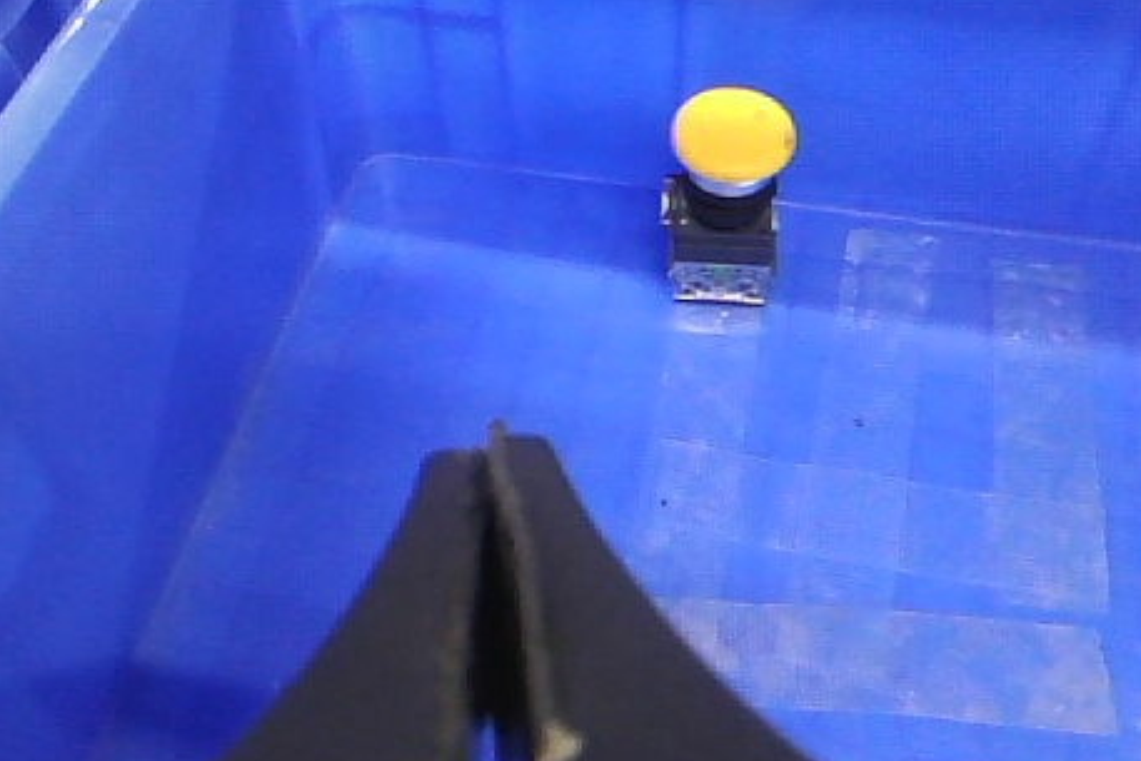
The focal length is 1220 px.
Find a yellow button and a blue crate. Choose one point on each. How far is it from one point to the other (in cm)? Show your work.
Yellow button: pixel (732, 135), depth ≈ 37.1 cm
Blue crate: pixel (305, 218), depth ≈ 44.1 cm
Gap across the image ≈ 14.2 cm
Depth gap = 44.1 − 37.1 = 7.0 cm
Straight-line distance = √(gap across the image² + depth gap²) = √(14.2² + 7.0²) = 15.8 cm
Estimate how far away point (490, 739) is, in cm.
10.2
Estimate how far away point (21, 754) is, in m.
0.31
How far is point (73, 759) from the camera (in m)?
0.33
